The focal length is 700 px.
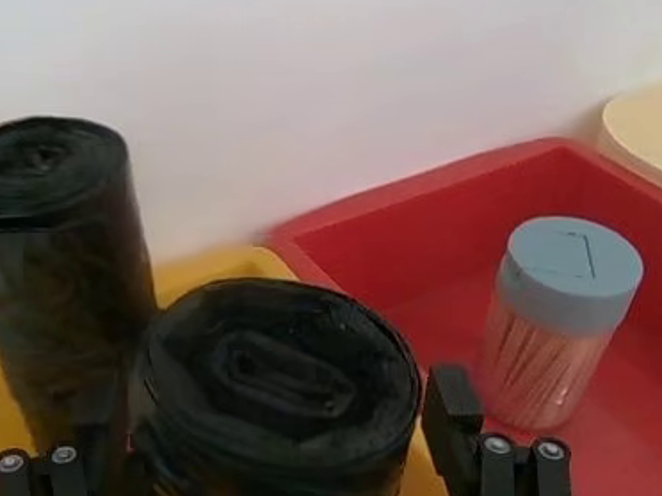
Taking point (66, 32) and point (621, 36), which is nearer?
point (66, 32)

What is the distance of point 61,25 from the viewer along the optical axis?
0.730 feet

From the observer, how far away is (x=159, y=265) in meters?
0.299

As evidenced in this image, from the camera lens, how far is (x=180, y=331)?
12.2 centimetres

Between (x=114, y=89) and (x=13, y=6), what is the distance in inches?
1.70

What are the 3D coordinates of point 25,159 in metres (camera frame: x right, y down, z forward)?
(-0.075, -0.022, 0.168)

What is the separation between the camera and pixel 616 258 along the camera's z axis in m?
0.293

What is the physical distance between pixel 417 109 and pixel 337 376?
23.3 cm

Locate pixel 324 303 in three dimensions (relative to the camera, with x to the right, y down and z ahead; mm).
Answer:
(-1, 10, 130)

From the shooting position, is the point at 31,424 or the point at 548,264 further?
the point at 548,264

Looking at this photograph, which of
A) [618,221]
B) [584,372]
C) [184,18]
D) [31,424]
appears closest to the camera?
[31,424]

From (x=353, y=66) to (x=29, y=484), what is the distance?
21.7cm

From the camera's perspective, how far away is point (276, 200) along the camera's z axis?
31.6 centimetres

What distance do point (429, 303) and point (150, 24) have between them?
0.706ft

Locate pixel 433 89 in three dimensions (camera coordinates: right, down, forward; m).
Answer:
(0.045, -0.071, 0.332)

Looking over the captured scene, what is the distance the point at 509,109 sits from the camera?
1.214 ft

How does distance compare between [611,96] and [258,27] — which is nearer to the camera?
[258,27]

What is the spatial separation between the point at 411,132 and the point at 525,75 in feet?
0.220

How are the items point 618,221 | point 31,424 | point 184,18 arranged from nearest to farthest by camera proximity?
point 31,424 < point 184,18 < point 618,221

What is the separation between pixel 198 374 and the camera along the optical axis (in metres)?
0.116

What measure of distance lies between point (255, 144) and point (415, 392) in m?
0.195

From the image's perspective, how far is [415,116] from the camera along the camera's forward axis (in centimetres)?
33.6

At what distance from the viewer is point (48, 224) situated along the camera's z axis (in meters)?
0.149
